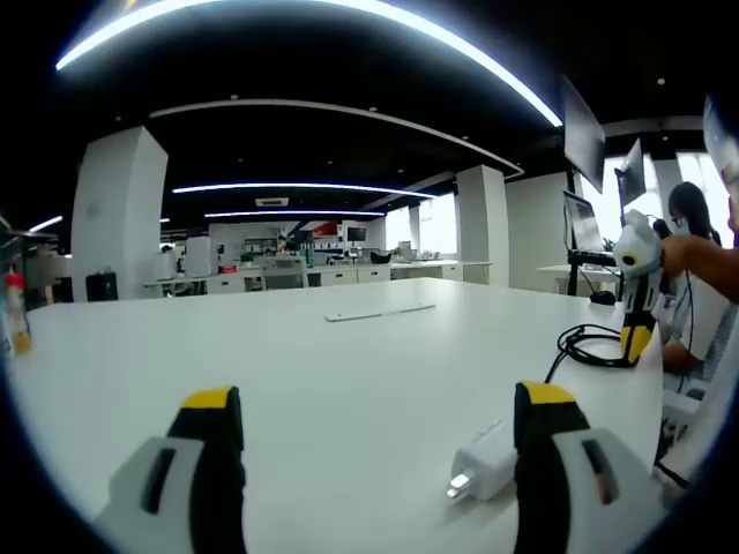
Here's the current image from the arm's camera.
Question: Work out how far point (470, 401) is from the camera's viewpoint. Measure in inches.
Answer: The depth is 8.1 in.

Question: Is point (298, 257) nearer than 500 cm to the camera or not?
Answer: yes

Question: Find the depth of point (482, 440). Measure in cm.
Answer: The camera is 10.8 cm from point (482, 440).

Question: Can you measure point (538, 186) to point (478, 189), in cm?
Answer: Close to 174.8 cm.

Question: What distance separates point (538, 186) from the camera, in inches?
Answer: Its depth is about 174.4 in.

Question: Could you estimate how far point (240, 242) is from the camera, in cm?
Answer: I'd estimate 540.6 cm.

